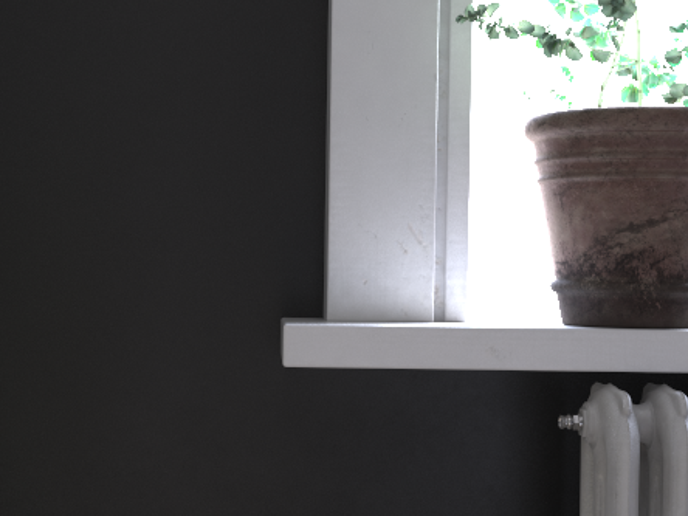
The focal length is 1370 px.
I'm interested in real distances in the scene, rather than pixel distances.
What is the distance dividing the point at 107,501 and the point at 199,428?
21 centimetres

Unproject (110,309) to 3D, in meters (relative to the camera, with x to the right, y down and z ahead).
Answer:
(-0.41, 0.09, 2.41)

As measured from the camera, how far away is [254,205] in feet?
7.96

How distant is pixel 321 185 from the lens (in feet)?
7.98

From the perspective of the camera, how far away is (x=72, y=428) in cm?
240

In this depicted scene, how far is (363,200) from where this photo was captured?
7.54 ft

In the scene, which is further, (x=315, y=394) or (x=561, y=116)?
(x=315, y=394)

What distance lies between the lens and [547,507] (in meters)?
2.45

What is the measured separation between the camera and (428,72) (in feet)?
7.56

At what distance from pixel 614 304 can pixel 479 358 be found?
23 centimetres

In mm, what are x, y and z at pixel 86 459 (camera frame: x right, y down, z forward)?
(-456, 356, 2402)

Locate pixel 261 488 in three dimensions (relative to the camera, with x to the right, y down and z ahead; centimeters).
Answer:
(-15, 41, 242)

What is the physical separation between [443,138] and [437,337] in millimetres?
388

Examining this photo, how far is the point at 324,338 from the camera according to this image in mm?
2133

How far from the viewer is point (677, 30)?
2297 millimetres

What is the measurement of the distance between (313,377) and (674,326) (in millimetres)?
633

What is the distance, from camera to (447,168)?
2343 mm

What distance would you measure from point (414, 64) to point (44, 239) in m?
0.71

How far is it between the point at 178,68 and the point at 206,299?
0.41m

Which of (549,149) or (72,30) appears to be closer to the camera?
(549,149)
